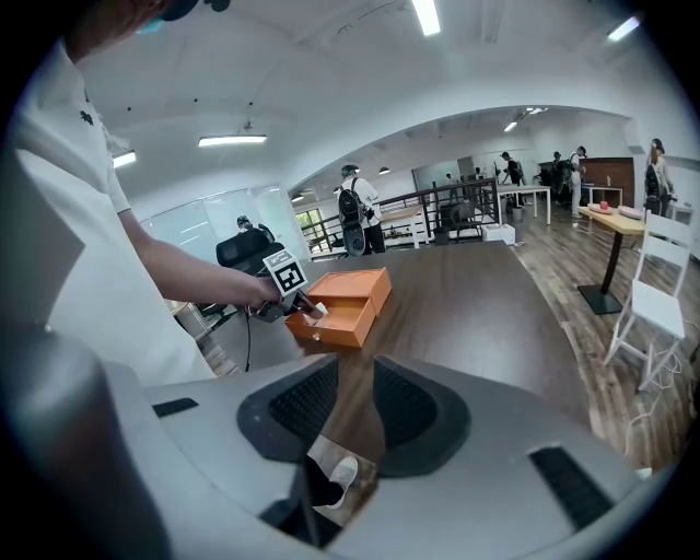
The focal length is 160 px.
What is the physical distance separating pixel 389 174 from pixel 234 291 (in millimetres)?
5312

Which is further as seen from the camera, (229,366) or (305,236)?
(305,236)

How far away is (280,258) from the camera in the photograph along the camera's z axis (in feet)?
1.140

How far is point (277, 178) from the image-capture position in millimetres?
4003

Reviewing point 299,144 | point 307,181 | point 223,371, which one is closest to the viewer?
point 223,371

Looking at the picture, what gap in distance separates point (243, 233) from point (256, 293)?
0.991m

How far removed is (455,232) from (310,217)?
3.961 meters

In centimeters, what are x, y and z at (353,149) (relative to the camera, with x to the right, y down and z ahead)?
(3.4, -280.7, 308.2)

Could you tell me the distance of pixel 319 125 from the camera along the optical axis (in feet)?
9.722

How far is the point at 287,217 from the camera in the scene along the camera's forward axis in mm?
4320

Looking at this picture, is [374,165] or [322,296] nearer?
[322,296]

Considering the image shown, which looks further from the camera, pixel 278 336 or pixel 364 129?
pixel 364 129

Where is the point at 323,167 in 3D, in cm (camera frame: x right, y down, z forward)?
(-71.5, -270.2, 360.1)

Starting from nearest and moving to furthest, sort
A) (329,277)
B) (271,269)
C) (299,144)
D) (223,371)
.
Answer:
(271,269)
(329,277)
(223,371)
(299,144)

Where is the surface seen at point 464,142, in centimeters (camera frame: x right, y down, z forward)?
(310.2, -374.2, 328.5)

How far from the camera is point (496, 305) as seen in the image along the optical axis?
1.055 ft

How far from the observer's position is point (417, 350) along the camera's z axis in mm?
313

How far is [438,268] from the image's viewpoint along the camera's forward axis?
56.8cm

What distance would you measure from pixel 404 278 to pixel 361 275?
164 mm

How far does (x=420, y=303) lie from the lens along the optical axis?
17.35 inches

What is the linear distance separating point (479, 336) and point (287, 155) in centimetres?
524.0

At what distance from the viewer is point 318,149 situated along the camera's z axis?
10.996 ft

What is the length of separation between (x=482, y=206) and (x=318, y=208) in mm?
4323
